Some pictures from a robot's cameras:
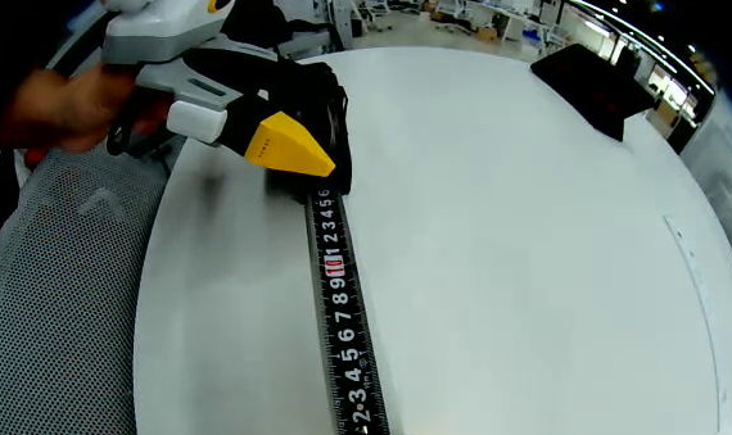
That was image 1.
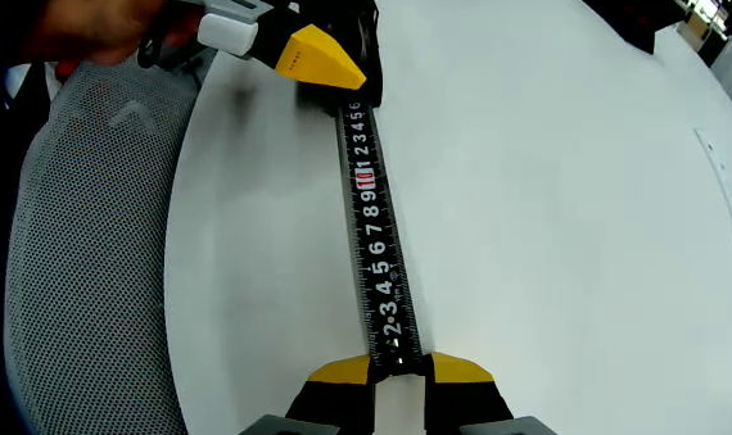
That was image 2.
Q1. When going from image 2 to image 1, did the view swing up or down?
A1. Up.

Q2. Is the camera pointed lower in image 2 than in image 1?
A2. Yes.

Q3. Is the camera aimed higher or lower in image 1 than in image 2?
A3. Higher.

